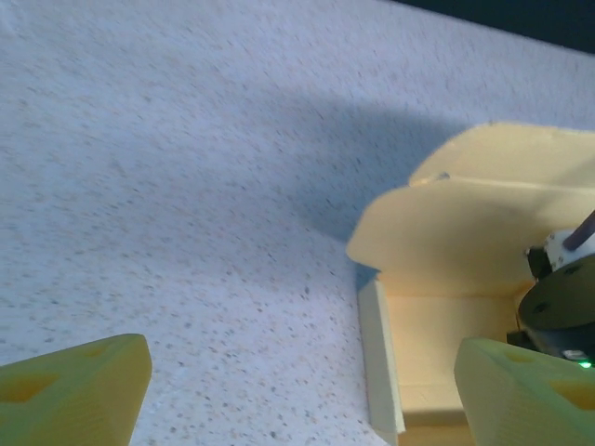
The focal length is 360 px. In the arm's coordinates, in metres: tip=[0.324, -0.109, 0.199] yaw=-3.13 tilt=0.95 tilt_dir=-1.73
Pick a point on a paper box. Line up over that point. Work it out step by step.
Paper box: at (447, 239)
Spot straight below the gripper: (245, 384)
Gap right in the picture ≈ 0.117 m
Gap up in the picture ≈ 0.085 m
Picture right, in the arm's axes = (cos(yaw), sin(yaw)) = (cos(-3.13), sin(-3.13)) = (-1.000, -0.012)
Picture up, in the arm's axes = (-sin(yaw), cos(yaw)) = (0.012, -1.000)
Move = gap right × picture right + gap up × picture up = 0.117 × (-1.000, -0.012) + 0.085 × (0.012, -1.000) = (-0.116, -0.086) m
Goal = tip + move = (0.324, -0.109) + (-0.116, -0.086) = (0.208, -0.195) m
Length of the move = √((-0.116)² + (-0.086)²) = 0.144 m
Already lined up (within 0.02 m)? 0.144 ≥ 0.02, so no
